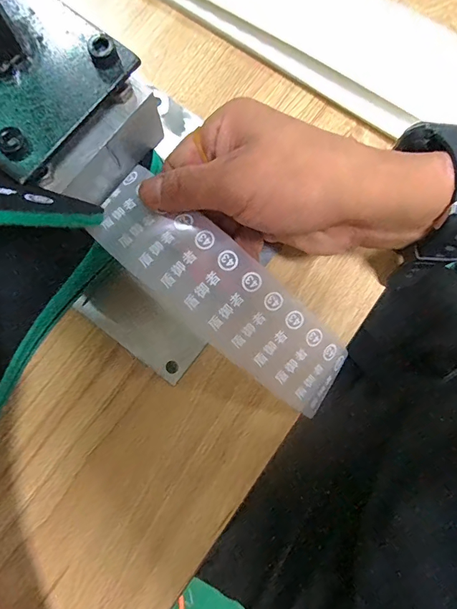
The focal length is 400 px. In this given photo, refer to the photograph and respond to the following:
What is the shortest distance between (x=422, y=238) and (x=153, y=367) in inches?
6.19

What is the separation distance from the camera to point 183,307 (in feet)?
0.665

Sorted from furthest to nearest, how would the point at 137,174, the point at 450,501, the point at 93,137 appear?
1. the point at 450,501
2. the point at 137,174
3. the point at 93,137

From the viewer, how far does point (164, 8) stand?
0.281m

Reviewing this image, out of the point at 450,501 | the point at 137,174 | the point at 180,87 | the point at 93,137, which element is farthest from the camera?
the point at 450,501

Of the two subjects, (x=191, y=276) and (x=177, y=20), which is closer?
(x=191, y=276)

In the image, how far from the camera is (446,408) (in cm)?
35.5

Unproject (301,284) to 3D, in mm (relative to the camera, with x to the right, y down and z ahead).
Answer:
(44, -12, 243)

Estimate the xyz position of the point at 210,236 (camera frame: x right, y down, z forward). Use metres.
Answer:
(-0.009, -0.034, 0.202)

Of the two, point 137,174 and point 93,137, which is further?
point 137,174

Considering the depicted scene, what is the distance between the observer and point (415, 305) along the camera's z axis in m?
0.431

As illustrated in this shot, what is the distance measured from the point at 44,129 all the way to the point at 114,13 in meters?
0.162

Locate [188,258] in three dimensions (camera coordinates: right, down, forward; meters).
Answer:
(-0.020, -0.023, 0.202)

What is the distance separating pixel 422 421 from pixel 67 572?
300mm

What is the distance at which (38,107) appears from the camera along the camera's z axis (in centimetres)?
17.8

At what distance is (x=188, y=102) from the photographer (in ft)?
0.871

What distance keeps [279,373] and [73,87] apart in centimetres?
16.9

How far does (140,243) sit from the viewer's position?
207mm

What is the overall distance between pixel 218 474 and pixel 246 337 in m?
0.078

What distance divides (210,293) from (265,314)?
0.031 m

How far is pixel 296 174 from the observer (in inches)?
6.66

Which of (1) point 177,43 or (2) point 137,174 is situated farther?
(1) point 177,43

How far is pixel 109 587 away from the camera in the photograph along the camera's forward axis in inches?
8.33
